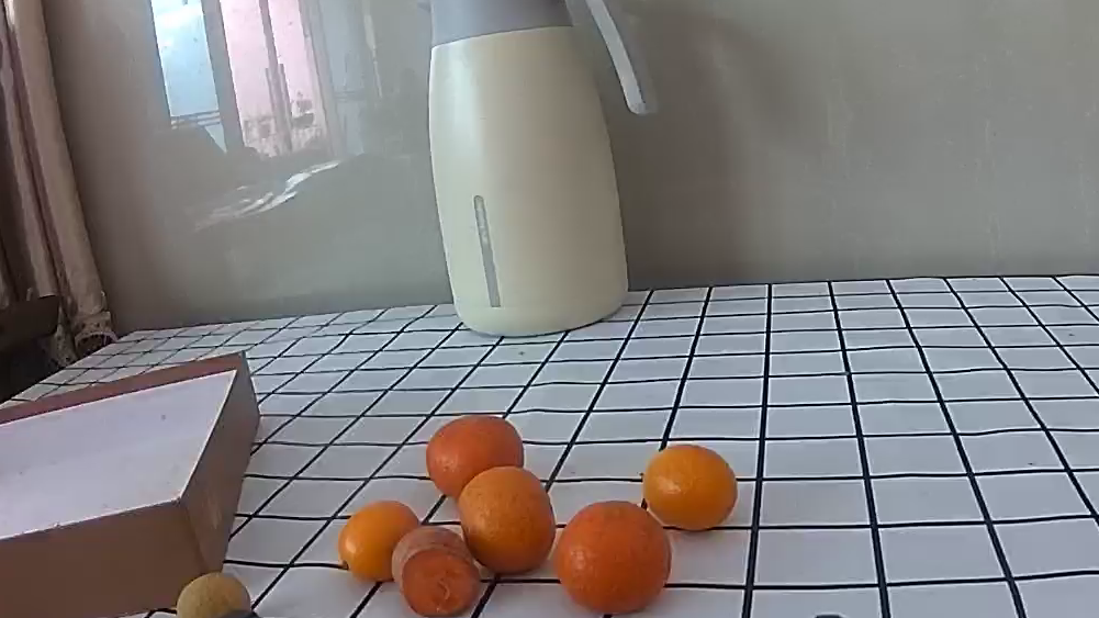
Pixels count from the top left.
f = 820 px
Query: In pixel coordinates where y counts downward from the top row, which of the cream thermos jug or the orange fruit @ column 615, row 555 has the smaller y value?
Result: The cream thermos jug.
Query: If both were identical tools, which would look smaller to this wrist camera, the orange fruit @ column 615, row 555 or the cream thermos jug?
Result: The cream thermos jug.
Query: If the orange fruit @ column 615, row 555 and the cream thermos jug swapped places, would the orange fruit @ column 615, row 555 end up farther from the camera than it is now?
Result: Yes.
